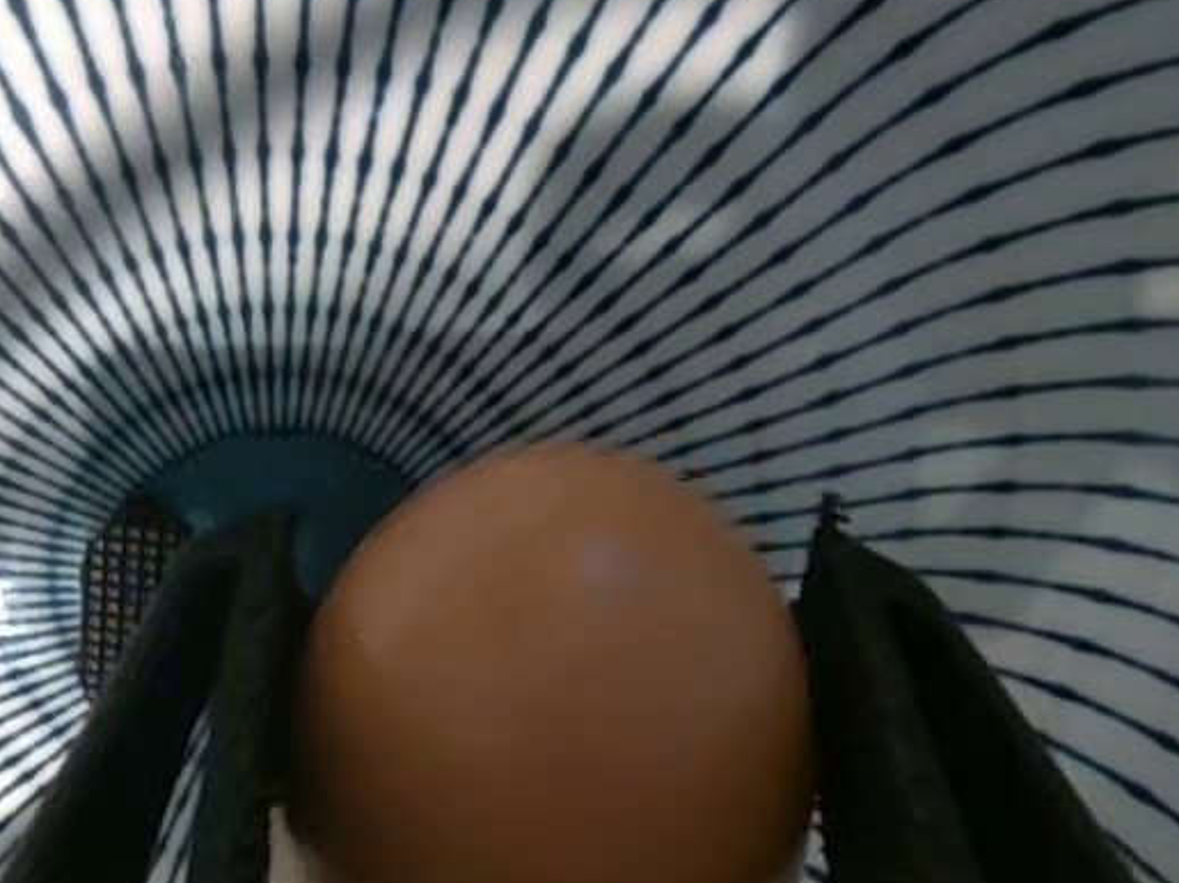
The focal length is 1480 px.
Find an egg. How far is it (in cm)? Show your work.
Pixel: (548, 783)
Endpoints: (298, 750), (809, 813)
Apparent size = sqrt((809 - 298)^2 + (813 - 750)^2) = 515 px
Actual size: about 3.8 cm
Distance = focal length * actual size / apparent size = 1480 * 3.8 / 515 = 10.9 cm
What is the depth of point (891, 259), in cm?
12.5
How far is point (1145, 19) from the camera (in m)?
0.105
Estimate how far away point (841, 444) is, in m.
0.136
